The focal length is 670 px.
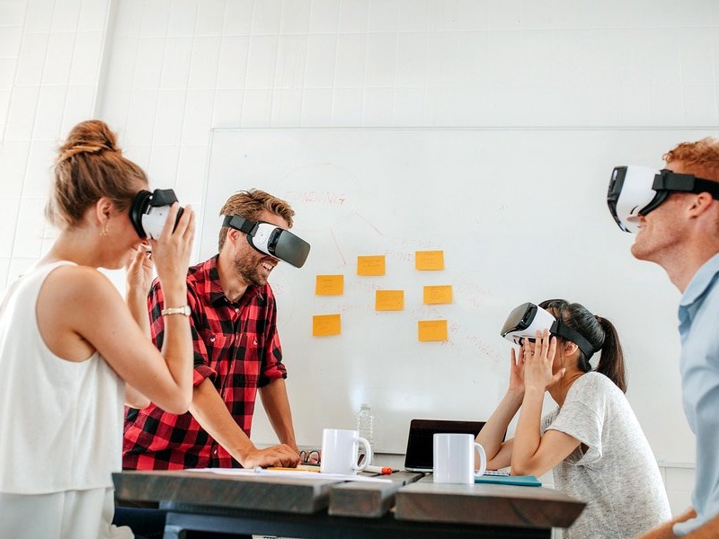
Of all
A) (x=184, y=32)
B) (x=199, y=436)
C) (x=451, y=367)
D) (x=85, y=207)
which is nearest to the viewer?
(x=85, y=207)

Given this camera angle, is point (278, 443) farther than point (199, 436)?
Yes

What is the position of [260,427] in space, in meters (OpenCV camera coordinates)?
(-0.40, 0.64, 2.71)

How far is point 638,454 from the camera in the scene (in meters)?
1.90

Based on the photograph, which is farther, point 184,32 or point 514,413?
point 184,32

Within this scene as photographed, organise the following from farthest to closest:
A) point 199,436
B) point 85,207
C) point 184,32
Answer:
point 184,32 > point 199,436 > point 85,207

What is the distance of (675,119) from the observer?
9.14 ft

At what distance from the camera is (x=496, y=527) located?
102 centimetres

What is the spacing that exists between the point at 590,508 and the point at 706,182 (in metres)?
0.96

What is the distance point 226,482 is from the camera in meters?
1.01

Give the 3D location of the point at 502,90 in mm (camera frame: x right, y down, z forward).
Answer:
(623, -780, 2909)

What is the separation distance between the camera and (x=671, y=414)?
8.30ft

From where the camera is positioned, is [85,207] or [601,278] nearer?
[85,207]

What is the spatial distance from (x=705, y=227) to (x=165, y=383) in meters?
1.18

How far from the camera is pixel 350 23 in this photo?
307 centimetres

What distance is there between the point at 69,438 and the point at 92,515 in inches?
5.9

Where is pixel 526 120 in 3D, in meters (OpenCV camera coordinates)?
(0.71, -0.64, 2.86)

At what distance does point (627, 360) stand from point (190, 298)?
1.66m

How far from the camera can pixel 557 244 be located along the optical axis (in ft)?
8.92

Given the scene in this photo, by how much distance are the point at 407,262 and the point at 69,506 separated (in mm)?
1770

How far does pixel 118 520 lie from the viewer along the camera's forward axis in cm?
164

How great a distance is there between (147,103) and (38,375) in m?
2.15

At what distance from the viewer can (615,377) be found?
90.1 inches
